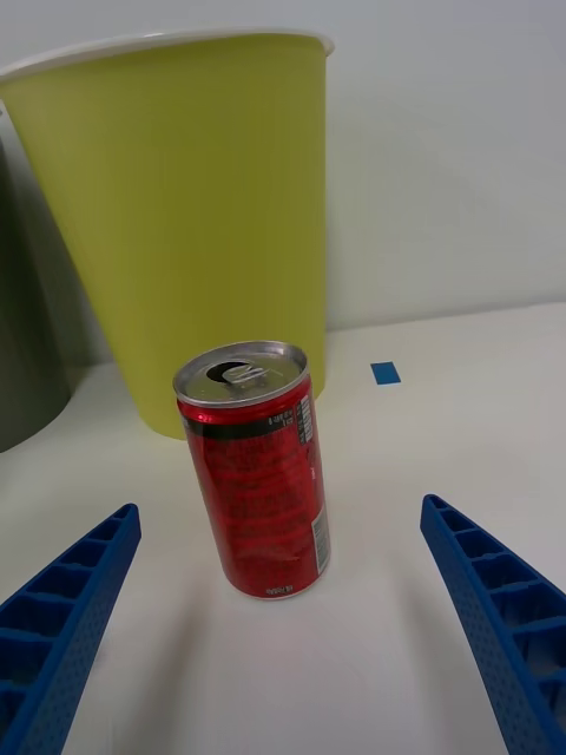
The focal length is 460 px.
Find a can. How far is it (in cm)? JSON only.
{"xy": [250, 428], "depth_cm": 15.8}
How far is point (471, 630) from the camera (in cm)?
10.7
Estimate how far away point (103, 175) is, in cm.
23.7
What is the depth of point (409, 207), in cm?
42.0
